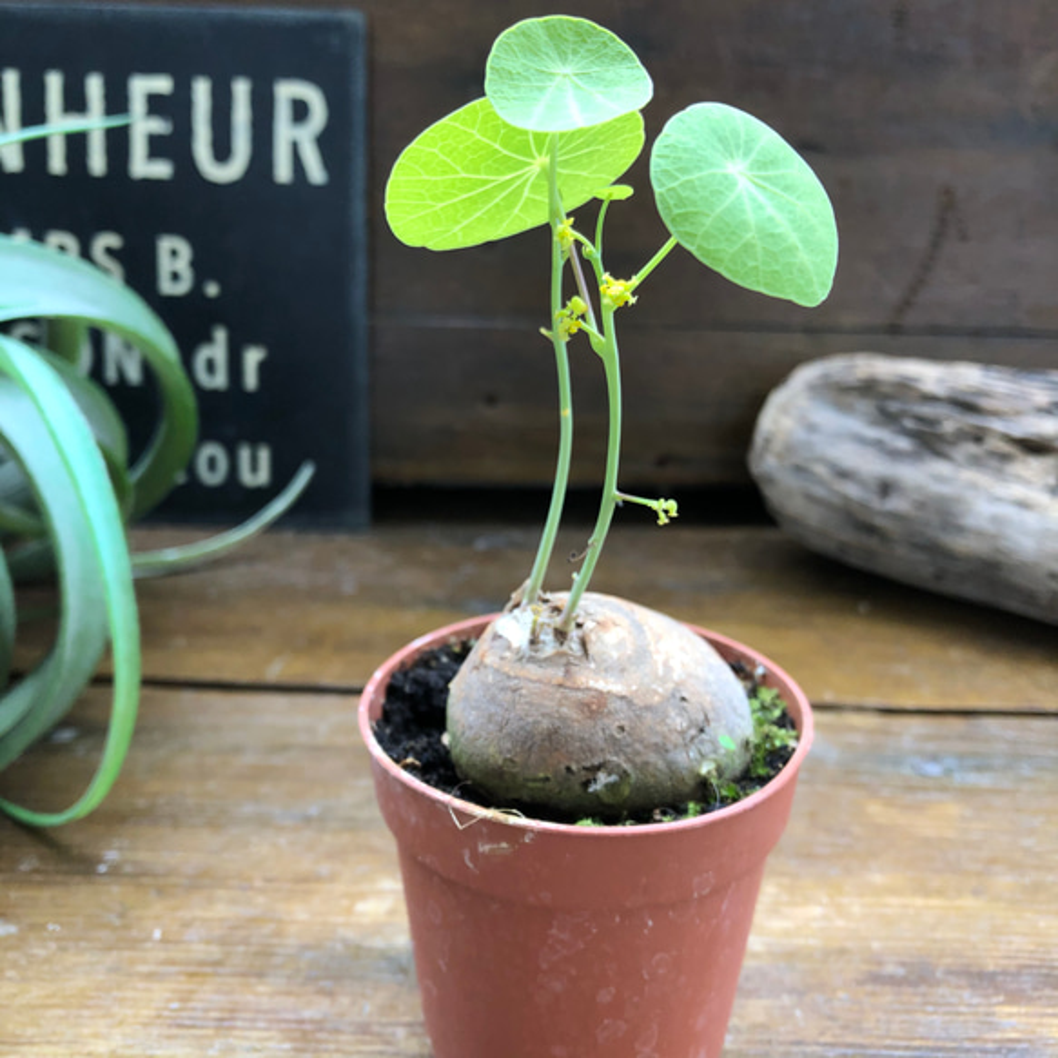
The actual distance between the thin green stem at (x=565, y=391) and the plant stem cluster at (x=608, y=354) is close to 0.7 centimetres.
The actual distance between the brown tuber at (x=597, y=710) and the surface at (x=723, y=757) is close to 1.8 centimetres.
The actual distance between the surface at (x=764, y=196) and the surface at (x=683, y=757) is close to 6.7 centimetres.
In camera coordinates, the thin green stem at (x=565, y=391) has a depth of 17.9 centimetres.
